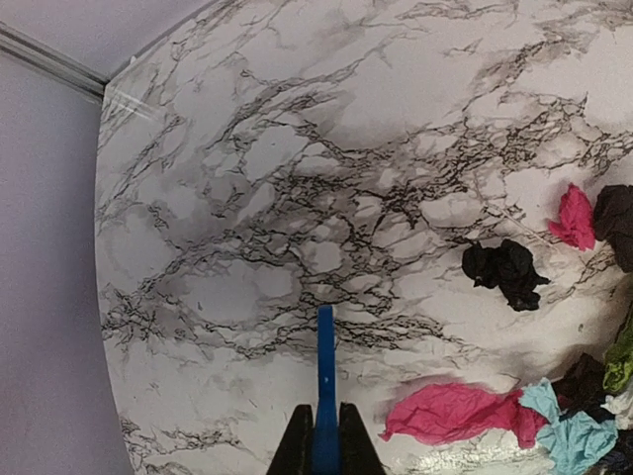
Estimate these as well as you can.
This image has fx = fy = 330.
**Question:** Please compute the straight-line distance between pixel (410, 398) and pixel (498, 380). [inches]
**Answer:** Around 2.3 inches, point to point.

**Question:** Camera-to-pixel (584, 442) range? [inches]
**Answer:** 5.1 inches or so.

**Question:** How far back from pixel (498, 380) is pixel (88, 52) along the optical axis? [inches]
**Answer:** My estimate is 7.3 inches.

